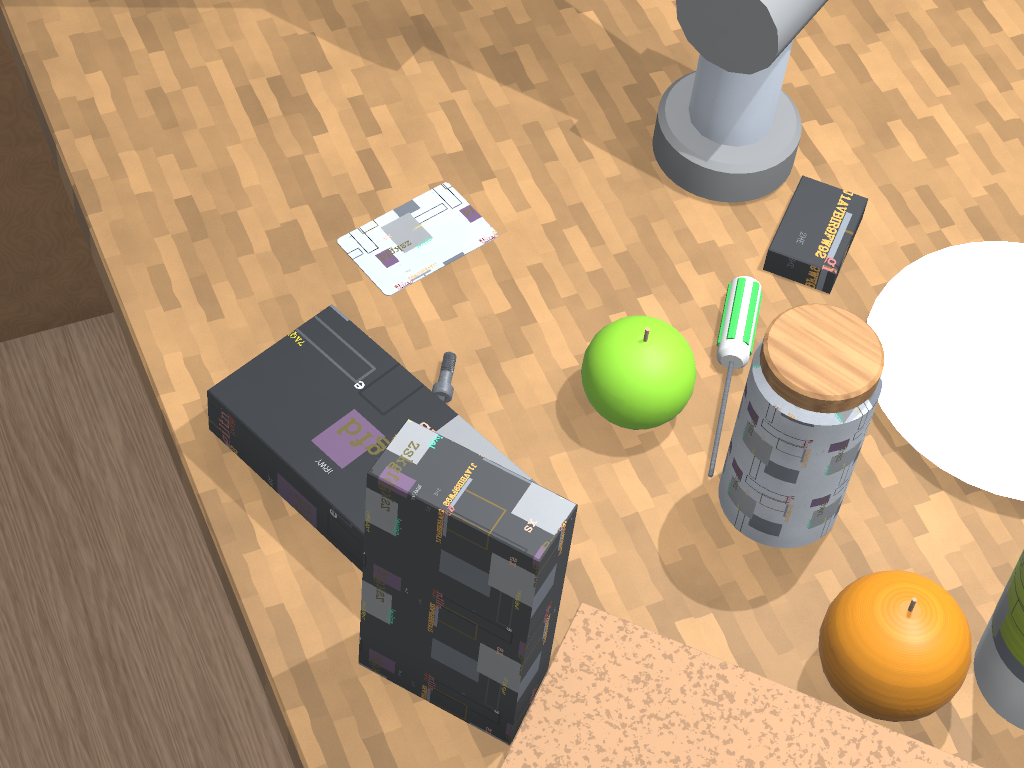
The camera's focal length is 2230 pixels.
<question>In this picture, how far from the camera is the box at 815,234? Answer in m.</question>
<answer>1.37 m</answer>
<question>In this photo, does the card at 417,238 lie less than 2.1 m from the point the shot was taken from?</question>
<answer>Yes</answer>
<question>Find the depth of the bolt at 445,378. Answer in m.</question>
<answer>1.30 m</answer>
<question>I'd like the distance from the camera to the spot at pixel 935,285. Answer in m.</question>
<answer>1.37 m</answer>
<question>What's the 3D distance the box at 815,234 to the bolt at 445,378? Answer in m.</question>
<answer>0.25 m</answer>
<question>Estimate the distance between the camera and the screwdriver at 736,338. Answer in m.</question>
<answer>1.32 m</answer>
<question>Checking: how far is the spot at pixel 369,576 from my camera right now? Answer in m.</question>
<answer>1.12 m</answer>
